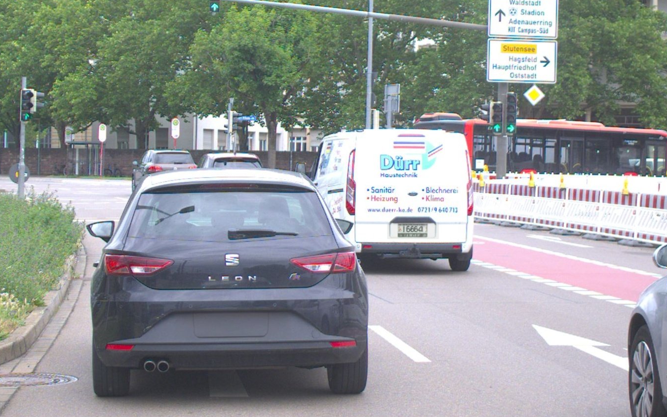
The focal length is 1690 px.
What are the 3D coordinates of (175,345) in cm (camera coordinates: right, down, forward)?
(-89, 77, 950)

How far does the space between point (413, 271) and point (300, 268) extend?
546 inches

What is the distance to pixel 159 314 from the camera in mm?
9539

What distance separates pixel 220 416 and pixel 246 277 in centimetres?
94

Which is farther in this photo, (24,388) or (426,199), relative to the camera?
(426,199)

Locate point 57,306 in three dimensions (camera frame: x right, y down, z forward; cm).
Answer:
(-268, 94, 1637)

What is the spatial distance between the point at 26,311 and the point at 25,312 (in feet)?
0.12

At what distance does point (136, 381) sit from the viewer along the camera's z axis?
976cm

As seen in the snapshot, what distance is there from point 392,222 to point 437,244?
26.4 inches

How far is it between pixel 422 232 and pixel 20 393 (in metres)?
12.1

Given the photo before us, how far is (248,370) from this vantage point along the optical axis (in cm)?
956

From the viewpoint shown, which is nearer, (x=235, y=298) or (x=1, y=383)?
(x=235, y=298)

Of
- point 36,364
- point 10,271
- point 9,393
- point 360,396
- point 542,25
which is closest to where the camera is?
point 360,396

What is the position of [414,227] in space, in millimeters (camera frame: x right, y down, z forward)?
(1073, 247, 22462)

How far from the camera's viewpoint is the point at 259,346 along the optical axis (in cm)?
956

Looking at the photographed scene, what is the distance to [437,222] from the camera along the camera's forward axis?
22.6 meters

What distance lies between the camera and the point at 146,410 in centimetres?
1012

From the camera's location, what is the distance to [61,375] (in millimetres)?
11881

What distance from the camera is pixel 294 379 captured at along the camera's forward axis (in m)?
9.65

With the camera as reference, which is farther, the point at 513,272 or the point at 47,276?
the point at 513,272

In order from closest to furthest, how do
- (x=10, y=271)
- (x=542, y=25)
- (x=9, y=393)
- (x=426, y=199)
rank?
(x=9, y=393)
(x=10, y=271)
(x=426, y=199)
(x=542, y=25)

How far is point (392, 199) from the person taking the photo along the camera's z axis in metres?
22.5

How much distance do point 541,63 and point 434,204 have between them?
24.1 m
